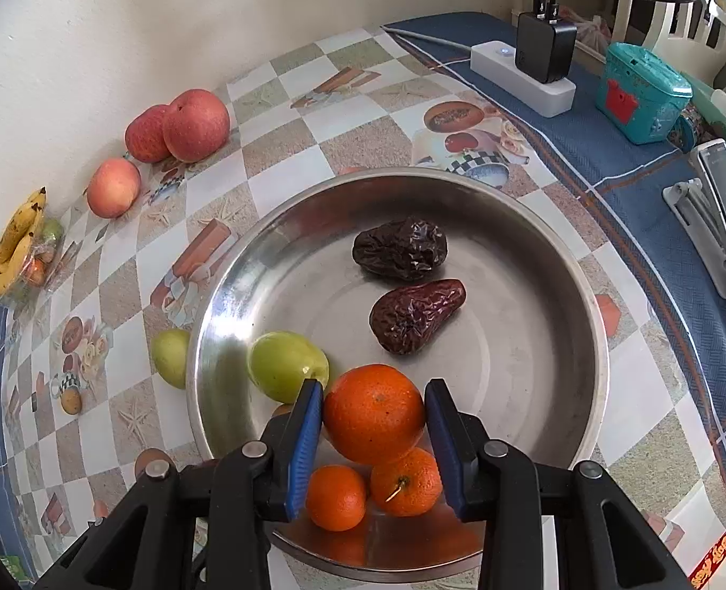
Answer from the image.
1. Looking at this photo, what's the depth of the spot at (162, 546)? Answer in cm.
The spot at (162, 546) sits about 4.0 centimetres away.
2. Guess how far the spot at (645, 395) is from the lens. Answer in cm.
Roughly 13.8 centimetres.
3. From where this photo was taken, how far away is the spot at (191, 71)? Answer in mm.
Around 325 millimetres.
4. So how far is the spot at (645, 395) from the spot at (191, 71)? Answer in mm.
Roughly 581 millimetres in a straight line.
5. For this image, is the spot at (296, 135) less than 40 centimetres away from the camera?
yes
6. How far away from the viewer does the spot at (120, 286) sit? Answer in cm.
It's about 25.0 centimetres away.
